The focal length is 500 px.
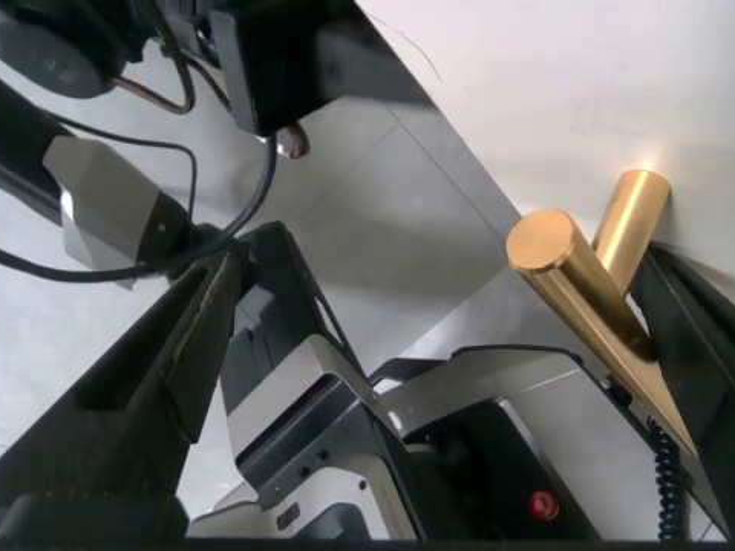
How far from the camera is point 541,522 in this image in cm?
54.7

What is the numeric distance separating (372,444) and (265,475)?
0.112 meters

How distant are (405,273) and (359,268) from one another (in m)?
0.084

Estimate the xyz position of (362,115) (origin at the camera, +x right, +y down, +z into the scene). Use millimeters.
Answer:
(-6, -211, 657)

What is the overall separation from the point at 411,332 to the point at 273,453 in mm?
580

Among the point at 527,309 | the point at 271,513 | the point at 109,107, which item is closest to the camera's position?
the point at 271,513

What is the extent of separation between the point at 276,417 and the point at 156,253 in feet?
0.703

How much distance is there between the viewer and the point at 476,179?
771 millimetres

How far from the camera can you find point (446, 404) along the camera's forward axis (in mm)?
664

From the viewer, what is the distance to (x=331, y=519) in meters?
0.410

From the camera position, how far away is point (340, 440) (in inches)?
17.89

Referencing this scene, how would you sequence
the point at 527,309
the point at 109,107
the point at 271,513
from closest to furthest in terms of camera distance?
the point at 271,513 < the point at 109,107 < the point at 527,309

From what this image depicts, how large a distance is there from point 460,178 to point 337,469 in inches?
19.24

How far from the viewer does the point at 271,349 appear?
1.741 ft

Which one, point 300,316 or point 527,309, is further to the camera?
point 527,309

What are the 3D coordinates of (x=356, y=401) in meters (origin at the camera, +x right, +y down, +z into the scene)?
(-0.010, 0.117, 0.460)

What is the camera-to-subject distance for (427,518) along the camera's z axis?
0.429 meters

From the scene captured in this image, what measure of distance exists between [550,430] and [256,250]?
41.6 cm

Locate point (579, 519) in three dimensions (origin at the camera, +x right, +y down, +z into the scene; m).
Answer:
(0.233, 0.268, 0.530)

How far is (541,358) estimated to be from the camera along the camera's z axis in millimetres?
615

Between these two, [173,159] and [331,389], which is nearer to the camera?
[331,389]

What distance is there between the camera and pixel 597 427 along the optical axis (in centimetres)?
54.9
